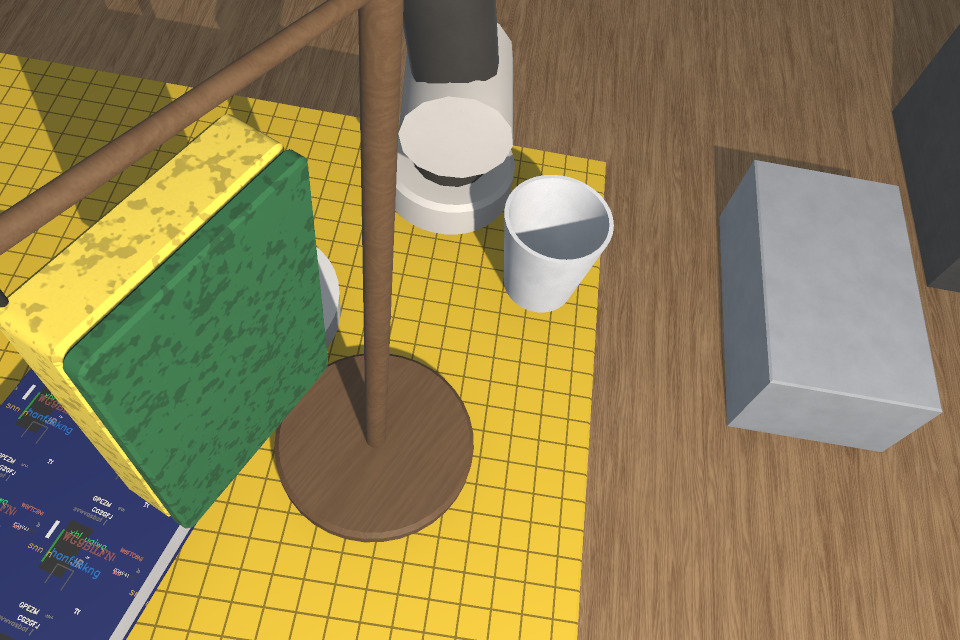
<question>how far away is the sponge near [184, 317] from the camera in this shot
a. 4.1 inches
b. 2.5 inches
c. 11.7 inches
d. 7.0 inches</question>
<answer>d</answer>
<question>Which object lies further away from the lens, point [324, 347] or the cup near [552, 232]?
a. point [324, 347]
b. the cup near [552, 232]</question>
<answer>b</answer>
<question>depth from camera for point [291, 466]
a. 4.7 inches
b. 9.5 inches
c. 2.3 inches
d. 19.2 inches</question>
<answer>d</answer>
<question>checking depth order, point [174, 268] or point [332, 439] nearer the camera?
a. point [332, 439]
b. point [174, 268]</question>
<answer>b</answer>
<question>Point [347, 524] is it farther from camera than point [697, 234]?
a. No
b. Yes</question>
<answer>a</answer>
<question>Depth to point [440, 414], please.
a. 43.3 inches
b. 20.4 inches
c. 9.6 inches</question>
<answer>b</answer>
